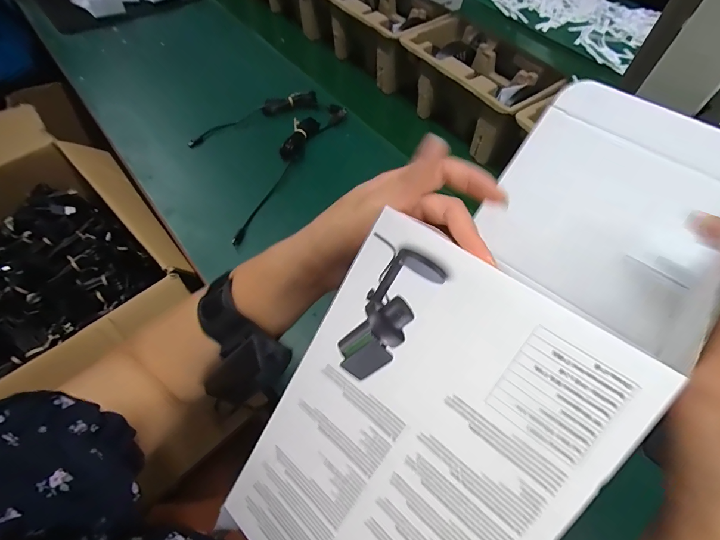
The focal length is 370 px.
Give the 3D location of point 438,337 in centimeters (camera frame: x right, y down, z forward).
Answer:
(4.0, 3.4, 18.7)

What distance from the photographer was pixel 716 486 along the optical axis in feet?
0.529

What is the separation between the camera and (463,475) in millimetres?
179

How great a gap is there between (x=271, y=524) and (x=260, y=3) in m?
0.932

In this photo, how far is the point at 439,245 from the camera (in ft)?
0.604

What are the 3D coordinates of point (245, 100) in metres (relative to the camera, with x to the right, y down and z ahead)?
(-0.365, -0.542, 1.177)

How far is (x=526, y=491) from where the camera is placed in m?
0.167

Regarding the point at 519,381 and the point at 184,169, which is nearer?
the point at 519,381

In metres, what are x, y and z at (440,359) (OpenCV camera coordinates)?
(0.041, 0.046, 0.187)

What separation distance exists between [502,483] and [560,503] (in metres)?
0.024

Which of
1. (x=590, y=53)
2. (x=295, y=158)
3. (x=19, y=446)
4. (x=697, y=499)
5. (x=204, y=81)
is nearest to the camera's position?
(x=697, y=499)

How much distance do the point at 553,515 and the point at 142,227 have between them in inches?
32.56

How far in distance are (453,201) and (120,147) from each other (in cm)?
53.8

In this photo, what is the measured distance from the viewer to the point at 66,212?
0.583m

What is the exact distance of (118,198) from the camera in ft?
2.224

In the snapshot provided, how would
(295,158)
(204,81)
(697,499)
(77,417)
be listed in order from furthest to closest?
(204,81) > (295,158) > (77,417) > (697,499)

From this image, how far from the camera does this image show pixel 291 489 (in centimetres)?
22.7

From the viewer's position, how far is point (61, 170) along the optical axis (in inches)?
22.30

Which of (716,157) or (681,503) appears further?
(716,157)

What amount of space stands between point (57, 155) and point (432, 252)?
616 millimetres

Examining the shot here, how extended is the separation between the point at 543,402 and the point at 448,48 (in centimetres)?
56.6

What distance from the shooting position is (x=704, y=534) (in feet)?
0.543
